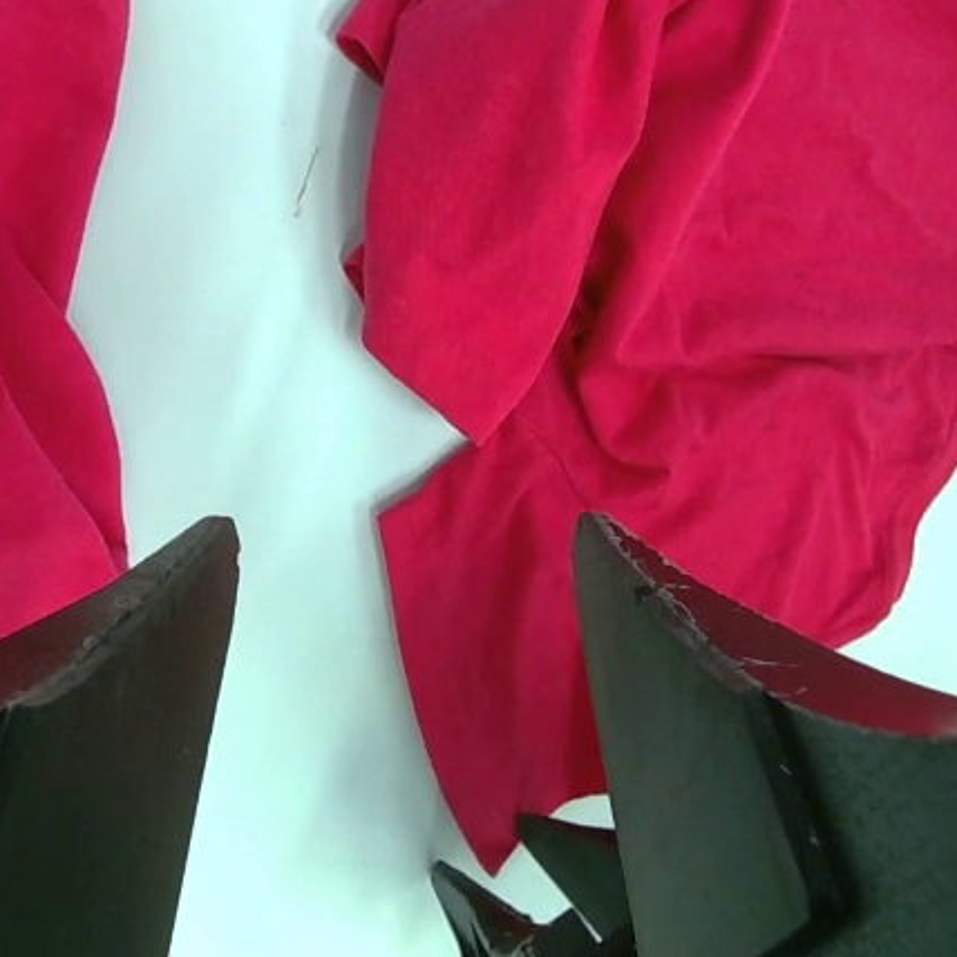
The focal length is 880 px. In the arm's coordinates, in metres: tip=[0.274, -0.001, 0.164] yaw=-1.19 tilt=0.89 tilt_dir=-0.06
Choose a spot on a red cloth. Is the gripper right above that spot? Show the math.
Red cloth: at (734, 209)
Spot straight below the gripper: (185, 441)
Error right in the image ~ 0.247 m
Error up in the image ~ 0.090 m
Image right, in the arm's axes = (cos(yaw), sin(yaw)) = (cos(-1.19), sin(-1.19)) = (0.372, -0.928)
Image up, in the arm's axes = (-sin(yaw), cos(yaw)) = (0.928, 0.372)
Move = error right * image right + error up * image up = 0.247 * (0.372, -0.928) + 0.090 * (0.928, 0.372) = (0.175, -0.196) m
Goal = tip + move = (0.274, -0.001) + (0.175, -0.196) = (0.449, -0.197) m
Distance to move = sqrt(0.175**2 + (-0.196)**2) = 0.263 m
Lined up (within 0.02 m)? 0.263 >= 0.02, so no
